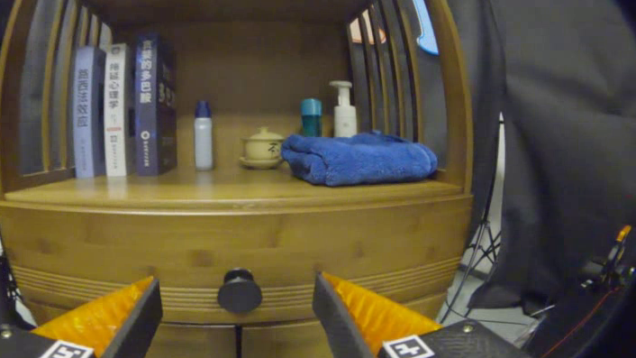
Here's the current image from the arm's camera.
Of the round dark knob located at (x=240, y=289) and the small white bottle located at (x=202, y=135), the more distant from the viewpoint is the small white bottle.
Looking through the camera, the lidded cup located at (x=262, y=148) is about 498 millimetres away.
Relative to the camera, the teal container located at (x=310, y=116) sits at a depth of 536 millimetres.
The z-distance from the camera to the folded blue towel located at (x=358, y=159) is 335 millimetres.
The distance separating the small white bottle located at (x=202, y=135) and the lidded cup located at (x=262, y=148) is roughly 108 millimetres.
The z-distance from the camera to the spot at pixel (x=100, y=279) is 213 millimetres.
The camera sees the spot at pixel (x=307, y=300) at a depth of 277 millimetres.
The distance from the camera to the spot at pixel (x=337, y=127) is 574 millimetres.
